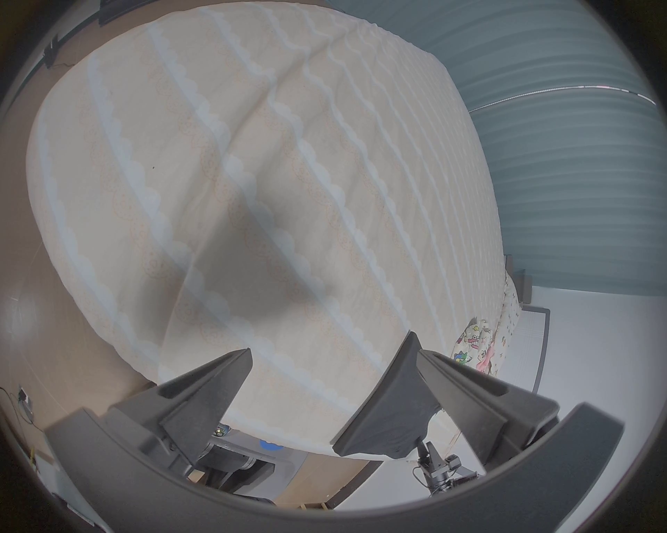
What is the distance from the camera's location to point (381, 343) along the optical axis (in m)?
0.238

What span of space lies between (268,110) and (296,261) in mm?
150

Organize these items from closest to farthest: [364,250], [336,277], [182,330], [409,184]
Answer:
1. [182,330]
2. [336,277]
3. [364,250]
4. [409,184]

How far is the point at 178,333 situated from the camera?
0.108 metres

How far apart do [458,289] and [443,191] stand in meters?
0.248

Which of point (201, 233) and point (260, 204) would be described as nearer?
point (201, 233)

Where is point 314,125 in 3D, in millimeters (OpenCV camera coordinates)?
(-18, -152, 163)

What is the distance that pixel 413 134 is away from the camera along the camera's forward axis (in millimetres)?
272

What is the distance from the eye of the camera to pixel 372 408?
22.1 centimetres

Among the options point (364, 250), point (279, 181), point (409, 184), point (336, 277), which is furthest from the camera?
point (409, 184)

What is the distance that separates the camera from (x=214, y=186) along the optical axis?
11.8 centimetres

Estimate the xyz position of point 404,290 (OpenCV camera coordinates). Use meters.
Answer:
(0.109, 0.037, 0.260)

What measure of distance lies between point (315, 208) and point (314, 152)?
2.37 inches

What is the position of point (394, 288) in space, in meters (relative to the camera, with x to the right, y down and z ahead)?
(0.088, 0.032, 0.246)

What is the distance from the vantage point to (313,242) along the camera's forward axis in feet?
0.561

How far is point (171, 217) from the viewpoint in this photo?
0.332 feet

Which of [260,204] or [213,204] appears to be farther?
[260,204]

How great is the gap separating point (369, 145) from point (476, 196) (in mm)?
564

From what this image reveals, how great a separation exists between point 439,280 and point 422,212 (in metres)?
0.144

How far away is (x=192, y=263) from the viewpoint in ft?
0.371

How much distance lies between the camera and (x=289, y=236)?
0.515ft

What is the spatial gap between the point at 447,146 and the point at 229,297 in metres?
0.572
